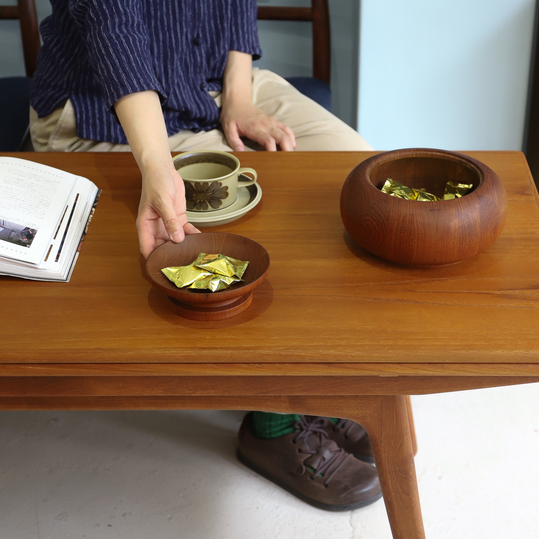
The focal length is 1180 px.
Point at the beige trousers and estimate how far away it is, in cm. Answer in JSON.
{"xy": [264, 95], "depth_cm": 227.6}
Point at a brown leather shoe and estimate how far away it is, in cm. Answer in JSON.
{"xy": [310, 466], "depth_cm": 198.4}
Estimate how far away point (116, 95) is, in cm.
185.6
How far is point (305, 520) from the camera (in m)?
1.93
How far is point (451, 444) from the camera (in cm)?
207.2
